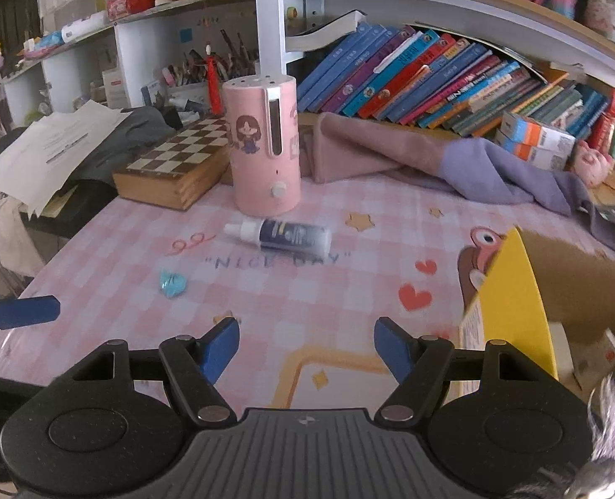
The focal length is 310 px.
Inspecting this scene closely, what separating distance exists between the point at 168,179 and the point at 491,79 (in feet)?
1.794

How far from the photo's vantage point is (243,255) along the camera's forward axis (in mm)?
332

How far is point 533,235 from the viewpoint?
0.176m

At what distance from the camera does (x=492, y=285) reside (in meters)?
0.200

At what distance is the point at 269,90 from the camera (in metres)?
0.276

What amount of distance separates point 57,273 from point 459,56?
2.302ft

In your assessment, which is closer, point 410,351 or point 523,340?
point 410,351

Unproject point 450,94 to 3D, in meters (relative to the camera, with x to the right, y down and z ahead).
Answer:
(0.256, -0.277, 0.466)

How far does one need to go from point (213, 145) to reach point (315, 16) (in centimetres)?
44.0

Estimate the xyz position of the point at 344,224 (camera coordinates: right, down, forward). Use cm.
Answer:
(4.4, -3.0, 37.2)

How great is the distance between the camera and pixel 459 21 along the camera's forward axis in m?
0.487

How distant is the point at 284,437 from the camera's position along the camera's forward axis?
0.048 metres

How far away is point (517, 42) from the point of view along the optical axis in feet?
1.501

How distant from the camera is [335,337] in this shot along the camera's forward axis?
256mm

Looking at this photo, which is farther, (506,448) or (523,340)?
(523,340)

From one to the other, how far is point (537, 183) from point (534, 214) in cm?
5.8

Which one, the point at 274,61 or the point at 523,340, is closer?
the point at 523,340
